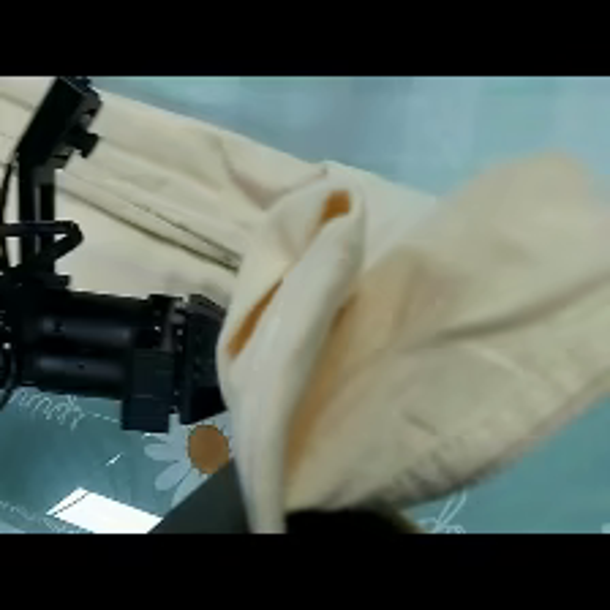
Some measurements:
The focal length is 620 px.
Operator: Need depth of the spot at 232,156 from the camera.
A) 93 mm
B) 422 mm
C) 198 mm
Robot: B) 422 mm
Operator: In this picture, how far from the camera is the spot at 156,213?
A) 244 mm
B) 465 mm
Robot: B) 465 mm
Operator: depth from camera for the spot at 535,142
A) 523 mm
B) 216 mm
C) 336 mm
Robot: C) 336 mm
